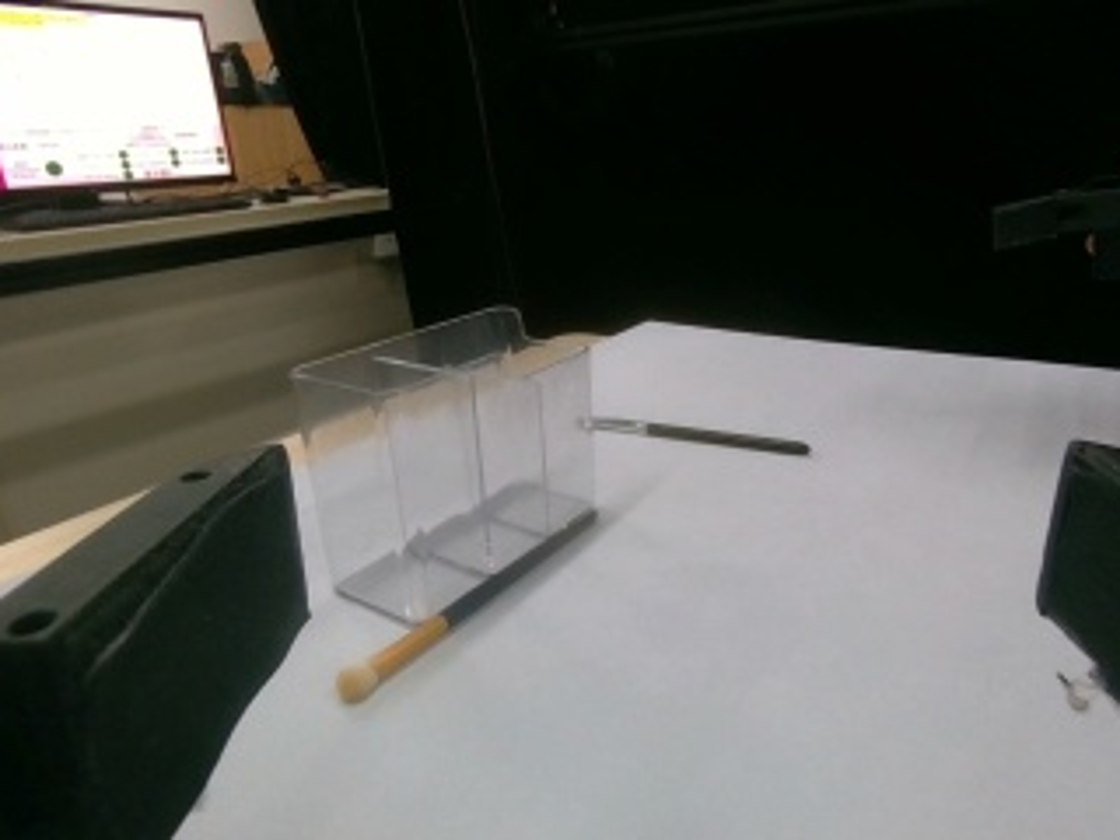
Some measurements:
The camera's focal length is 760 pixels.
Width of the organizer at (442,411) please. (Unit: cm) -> 12.8 cm
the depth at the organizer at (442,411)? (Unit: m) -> 0.291 m
